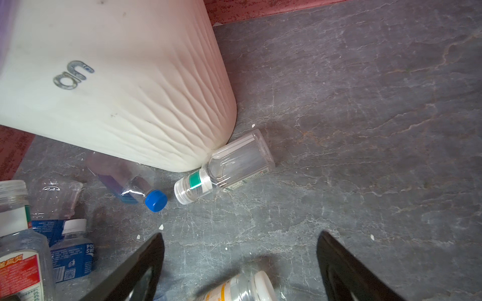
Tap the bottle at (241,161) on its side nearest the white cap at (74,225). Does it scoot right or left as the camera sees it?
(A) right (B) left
A
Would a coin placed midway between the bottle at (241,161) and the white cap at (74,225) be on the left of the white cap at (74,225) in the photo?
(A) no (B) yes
A
